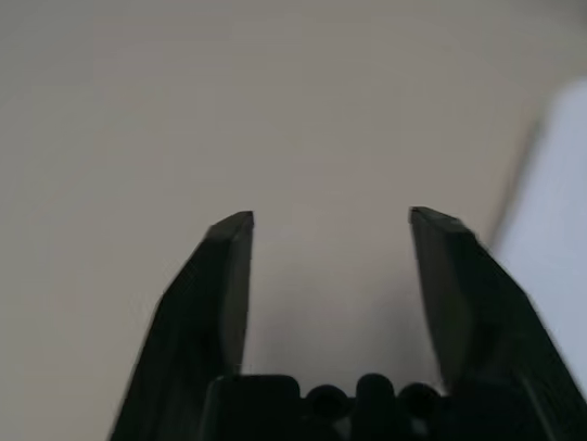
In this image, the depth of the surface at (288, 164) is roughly 9.9 inches.
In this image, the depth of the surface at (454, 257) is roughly 3.7 inches.
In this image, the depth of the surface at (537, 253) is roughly 7.1 inches.
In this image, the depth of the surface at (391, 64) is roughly 11.1 inches.
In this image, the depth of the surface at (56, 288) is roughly 9.6 inches.
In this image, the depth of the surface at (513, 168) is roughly 8.4 inches.
